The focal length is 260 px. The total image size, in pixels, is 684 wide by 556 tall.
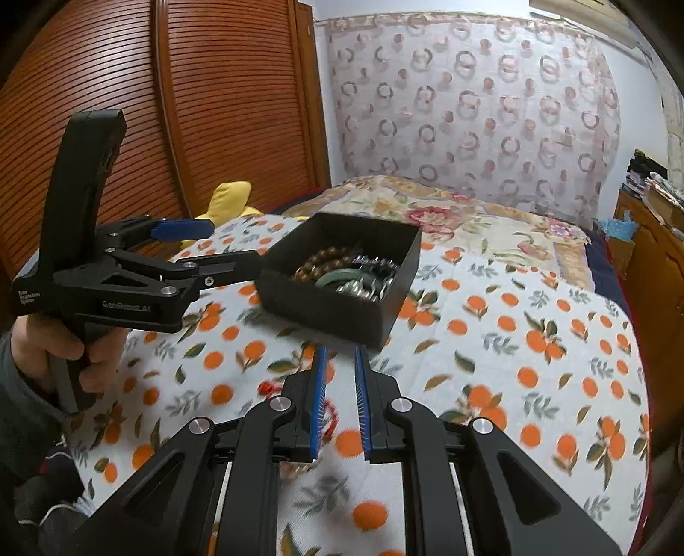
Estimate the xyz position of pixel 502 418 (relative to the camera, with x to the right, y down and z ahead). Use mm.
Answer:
(118, 95, 148)

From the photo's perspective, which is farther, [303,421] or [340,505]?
[340,505]

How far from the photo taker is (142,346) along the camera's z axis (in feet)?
0.773

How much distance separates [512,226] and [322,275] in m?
1.066

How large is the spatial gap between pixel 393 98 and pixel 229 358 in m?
2.136

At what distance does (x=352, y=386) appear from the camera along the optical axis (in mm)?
190

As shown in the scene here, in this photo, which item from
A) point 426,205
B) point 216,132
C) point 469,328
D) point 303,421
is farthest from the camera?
point 426,205

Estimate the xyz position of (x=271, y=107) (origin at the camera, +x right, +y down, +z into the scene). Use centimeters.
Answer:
(-30.6, -79.8, 93.5)

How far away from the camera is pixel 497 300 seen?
9.50 inches

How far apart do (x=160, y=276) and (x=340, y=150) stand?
2.378 m

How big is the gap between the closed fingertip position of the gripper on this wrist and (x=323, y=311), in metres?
0.086

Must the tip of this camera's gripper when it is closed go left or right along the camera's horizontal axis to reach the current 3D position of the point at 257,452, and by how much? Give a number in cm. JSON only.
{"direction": "left", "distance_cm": 2.2}

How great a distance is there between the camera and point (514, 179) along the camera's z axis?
1513 mm

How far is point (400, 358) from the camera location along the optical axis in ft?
0.674

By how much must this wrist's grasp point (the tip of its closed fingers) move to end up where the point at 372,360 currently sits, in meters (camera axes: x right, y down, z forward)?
(0.024, 0.021, 0.078)

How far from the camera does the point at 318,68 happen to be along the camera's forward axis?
5.287 ft

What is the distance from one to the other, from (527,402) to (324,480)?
0.524 ft

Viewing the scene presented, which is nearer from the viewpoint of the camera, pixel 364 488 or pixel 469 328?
pixel 364 488

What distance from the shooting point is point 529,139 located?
49.86 inches

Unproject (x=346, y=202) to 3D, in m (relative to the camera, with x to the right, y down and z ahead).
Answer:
(0.028, -0.387, 1.135)

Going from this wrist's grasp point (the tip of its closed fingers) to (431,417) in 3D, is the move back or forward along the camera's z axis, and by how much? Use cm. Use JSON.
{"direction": "back", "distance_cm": 5.8}

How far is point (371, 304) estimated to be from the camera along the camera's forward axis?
0.181 m

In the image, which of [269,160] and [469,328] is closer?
[469,328]

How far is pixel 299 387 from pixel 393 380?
36 mm

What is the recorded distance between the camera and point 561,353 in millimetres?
177

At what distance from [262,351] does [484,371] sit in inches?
7.52

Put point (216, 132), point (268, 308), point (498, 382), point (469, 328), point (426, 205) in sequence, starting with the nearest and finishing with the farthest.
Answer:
point (498, 382), point (469, 328), point (268, 308), point (216, 132), point (426, 205)
